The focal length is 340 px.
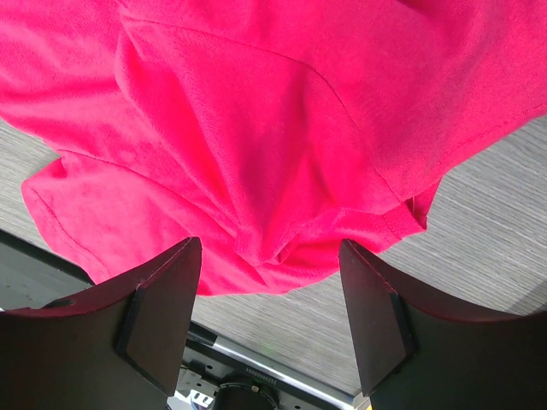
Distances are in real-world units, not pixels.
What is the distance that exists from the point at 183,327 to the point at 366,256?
7.1 cm

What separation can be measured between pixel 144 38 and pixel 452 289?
0.26m

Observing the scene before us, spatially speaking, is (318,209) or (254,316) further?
(254,316)

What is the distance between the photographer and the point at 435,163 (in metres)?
0.18

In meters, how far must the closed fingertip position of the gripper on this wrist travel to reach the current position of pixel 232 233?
0.10

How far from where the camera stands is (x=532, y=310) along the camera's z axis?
238mm

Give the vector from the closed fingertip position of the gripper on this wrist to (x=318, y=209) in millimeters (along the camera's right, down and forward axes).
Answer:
(29, -15, 56)

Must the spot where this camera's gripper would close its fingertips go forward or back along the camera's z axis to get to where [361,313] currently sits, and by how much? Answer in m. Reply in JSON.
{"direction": "back", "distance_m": 0.037}

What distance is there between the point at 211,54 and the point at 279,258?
132 millimetres

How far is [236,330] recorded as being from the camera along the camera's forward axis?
315mm

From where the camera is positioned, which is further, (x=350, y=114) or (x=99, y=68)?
(x=99, y=68)

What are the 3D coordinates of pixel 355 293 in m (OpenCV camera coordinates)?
(0.029, 0.032, 0.121)

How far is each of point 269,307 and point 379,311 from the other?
208 mm

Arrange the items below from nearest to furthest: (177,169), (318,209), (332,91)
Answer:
1. (332,91)
2. (318,209)
3. (177,169)

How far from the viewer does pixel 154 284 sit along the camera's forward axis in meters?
0.09

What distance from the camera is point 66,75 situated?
21.2 cm

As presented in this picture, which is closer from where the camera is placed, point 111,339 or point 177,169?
point 111,339

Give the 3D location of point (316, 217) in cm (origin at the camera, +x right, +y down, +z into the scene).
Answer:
(2.5, 0.8, 20.3)

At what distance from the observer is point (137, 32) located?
17.4 cm

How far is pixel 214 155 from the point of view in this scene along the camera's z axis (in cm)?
17.9

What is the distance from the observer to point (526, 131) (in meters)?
0.18

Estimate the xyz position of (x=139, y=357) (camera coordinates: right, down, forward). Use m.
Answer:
(-0.034, 0.038, 0.083)

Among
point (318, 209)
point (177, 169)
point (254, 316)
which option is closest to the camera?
point (318, 209)

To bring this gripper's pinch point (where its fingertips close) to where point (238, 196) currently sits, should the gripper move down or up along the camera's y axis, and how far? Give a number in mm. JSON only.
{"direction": "up", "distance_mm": 22}

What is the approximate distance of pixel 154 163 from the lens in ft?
0.76

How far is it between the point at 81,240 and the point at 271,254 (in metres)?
0.18

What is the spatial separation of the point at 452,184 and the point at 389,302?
14.7cm
